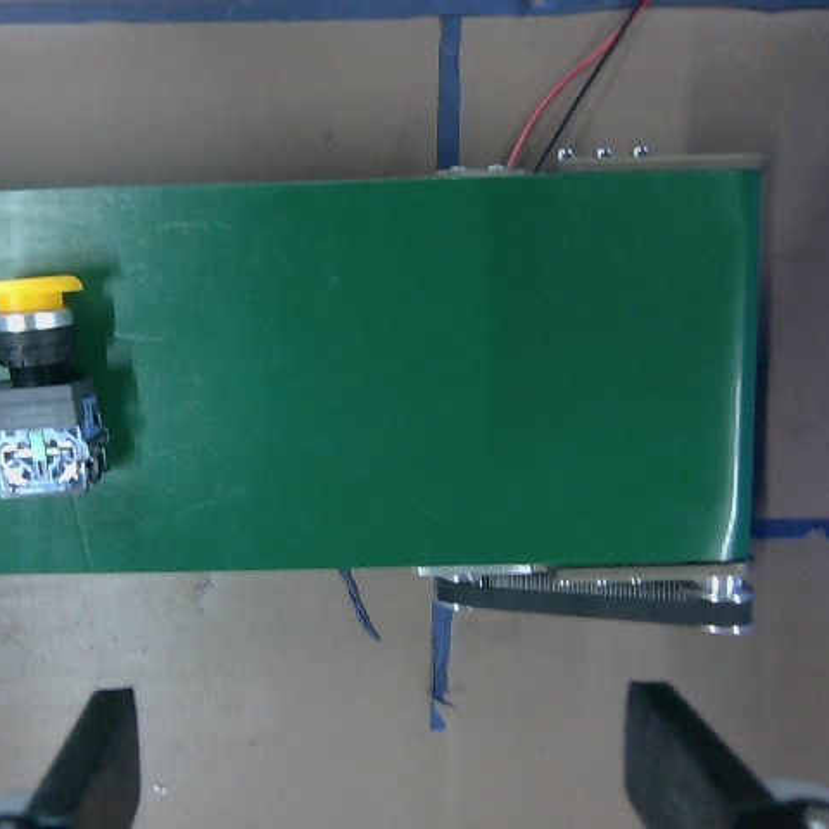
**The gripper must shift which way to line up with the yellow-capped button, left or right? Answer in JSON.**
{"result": "left"}

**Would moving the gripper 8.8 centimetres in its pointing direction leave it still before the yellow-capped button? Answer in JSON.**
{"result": true}

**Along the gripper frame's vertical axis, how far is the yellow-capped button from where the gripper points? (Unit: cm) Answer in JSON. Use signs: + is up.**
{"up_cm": 8.6}

